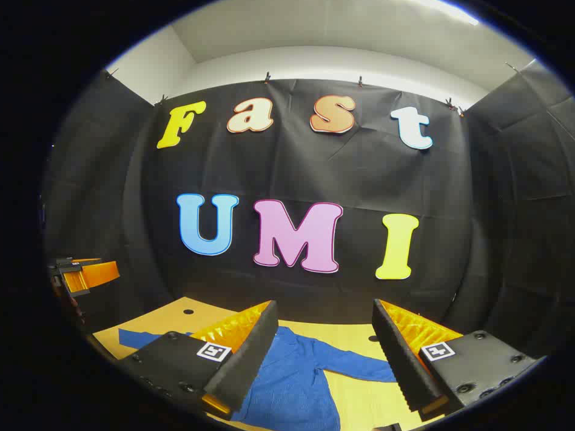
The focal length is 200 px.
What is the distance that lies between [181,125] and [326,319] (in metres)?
1.434

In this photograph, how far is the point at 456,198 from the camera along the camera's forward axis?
671mm

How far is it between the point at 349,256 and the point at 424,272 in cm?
37.4

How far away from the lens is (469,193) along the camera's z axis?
2.145 ft

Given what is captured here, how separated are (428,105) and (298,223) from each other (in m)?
1.086

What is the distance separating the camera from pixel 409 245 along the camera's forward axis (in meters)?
0.703

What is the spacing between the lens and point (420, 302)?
673 mm

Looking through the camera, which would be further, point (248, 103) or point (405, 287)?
point (248, 103)

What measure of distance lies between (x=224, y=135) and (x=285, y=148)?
34.3cm

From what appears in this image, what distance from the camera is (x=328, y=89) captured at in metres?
0.856

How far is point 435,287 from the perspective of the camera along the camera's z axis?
0.659m

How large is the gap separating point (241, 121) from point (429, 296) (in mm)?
1379

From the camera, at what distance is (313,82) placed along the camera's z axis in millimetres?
876

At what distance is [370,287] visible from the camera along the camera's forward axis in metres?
0.733

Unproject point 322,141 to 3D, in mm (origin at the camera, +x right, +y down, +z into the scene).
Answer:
(146, -384, 817)

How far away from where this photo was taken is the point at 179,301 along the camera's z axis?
883 millimetres

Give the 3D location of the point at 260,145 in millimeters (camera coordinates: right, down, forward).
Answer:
(-139, -372, 867)

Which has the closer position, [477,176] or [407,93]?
[477,176]

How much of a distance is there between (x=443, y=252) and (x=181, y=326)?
126.8cm

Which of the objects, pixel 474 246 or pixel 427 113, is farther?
pixel 427 113

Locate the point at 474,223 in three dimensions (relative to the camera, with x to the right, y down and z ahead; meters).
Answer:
(0.909, 0.043, 0.623)
